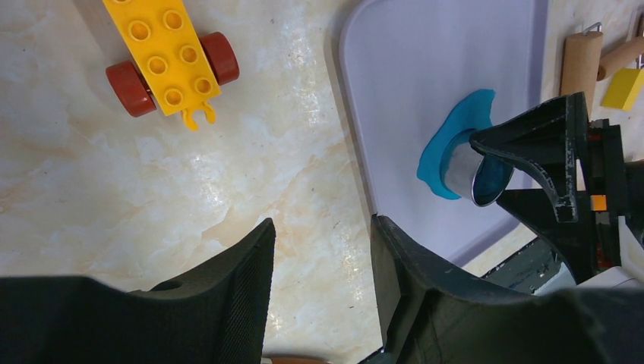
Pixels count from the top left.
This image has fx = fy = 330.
Checking alignment with the roller at [581, 61]: does the arm go left or right? Answer: Right
Along the line the hand is pointing, how far ahead of the fingertips does the roller at [581, 61] lie? Answer: Around 23.8 cm
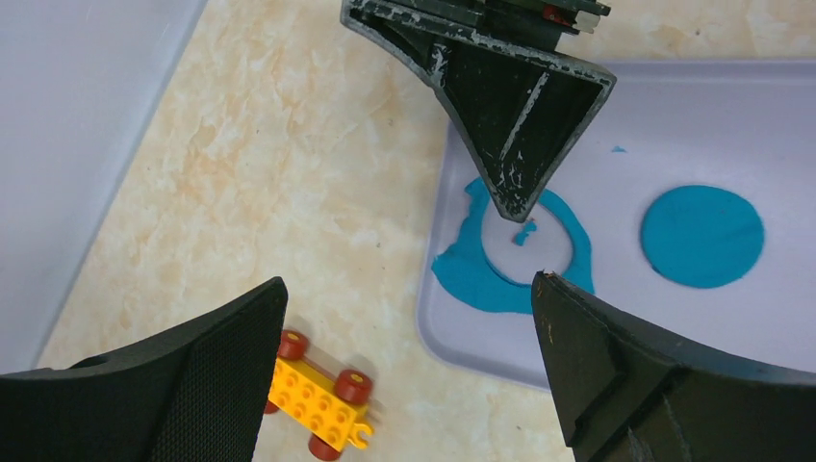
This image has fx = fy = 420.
Checking alignment with the tiny crumb at [618, 149]: does the arm go left or right? Answer: Right
Along the line the hand is pointing, how far ahead of the fingertips does the tiny crumb at [618, 149] lie? Answer: Around 13.8 cm
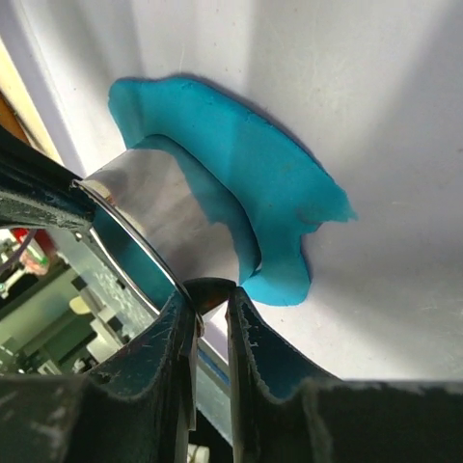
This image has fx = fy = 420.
Checking alignment with the dough at [267, 192]: does the arm go left or right? Answer: Right
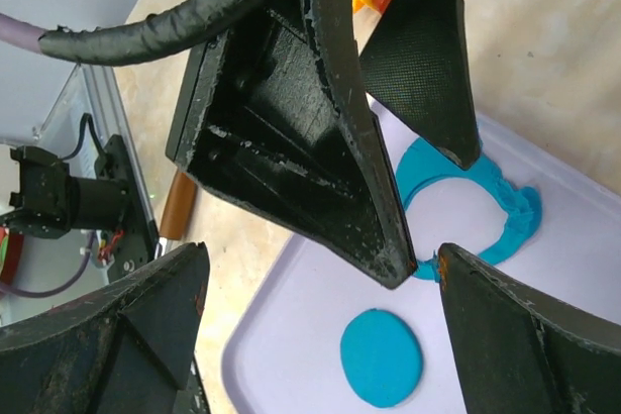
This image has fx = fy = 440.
Checking alignment with the dough at [509, 214]: does the arm go left or right? Answer: Right
